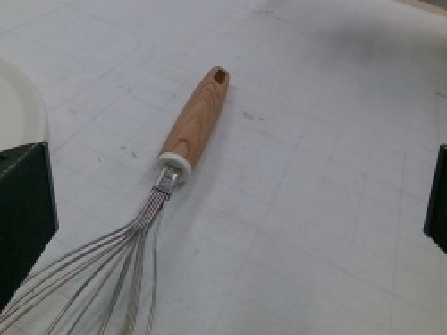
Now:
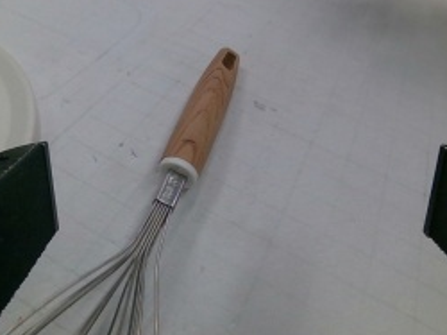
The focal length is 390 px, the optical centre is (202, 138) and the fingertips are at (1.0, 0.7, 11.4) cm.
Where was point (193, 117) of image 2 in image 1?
[187, 121]
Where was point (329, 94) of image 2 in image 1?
[313, 106]
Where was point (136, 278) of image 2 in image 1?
[135, 255]
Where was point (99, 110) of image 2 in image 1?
[102, 119]
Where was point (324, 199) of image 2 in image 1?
[308, 194]
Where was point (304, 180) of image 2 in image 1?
[290, 177]
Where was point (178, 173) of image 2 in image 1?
[174, 167]
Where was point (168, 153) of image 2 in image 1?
[165, 150]
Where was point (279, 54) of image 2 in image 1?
[267, 73]
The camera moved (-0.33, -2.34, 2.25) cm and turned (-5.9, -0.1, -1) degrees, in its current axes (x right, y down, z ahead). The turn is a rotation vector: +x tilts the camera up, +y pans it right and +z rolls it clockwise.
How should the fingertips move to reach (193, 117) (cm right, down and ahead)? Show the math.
Same point in image 1: (187, 121)
Lens distortion: small
Corrected for the turn = (187, 121) rotated by (5.9, 0.1, 1) degrees = (188, 80)
Shift in y = 80 - 117 = -37 px
Pixels from centre = 80 - 138 = -58 px
Depth = (focal length * move down - pixels from centre * move ahead) / shift = (390 * (-2.34) - (-58) * 2.25) / (-37) = (-912.6 - (-130.5)) / (-37) = -782.1 / (-37) = 21.1 cm
Right of the camera = (x - centre x) * depth / focal length = (193 - 202) * 21.1 / 390 = -0.5 cm
Down from the camera = (y - centre y) * depth / focal length = (117 - 138) * 21.1 / 390 = -1.1 cm
Offset = (right, down, depth) - fingertips = (-0.5, -1.1, 21.1) - (1.0, 0.7, 11.4) = (-1.5, -1.8, 9.7) cm
Would closing now pinch that exact spot? no
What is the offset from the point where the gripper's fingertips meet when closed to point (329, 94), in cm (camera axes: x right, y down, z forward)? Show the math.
Same point in image 1: (313, 106)
Lens distortion: small
Corrected for the turn = (313, 106) rotated by (5.9, 0.1, 1) degrees = (316, 67)
Shift in y = 67 - 94 = -27 px
Pixels from centre = 67 - 138 = -71 px
Depth = (focal length * move down - pixels from centre * move ahead) / shift = (390 * (-2.34) - (-71) * 2.25) / (-27) = (-912.6 - (-159.75)) / (-27) = -752.85 / (-27) = 27.9 cm
Right of the camera = (x - centre x) * depth / focal length = (329 - 202) * 27.9 / 390 = 9.1 cm
Down from the camera = (y - centre y) * depth / focal length = (94 - 138) * 27.9 / 390 = -3.1 cm
Offset = (right, down, depth) - fingertips = (9.1, -3.1, 27.9) - (1.0, 0.7, 11.4) = (8.1, -3.8, 16.5) cm
Would closing now pinch that exact spot? no
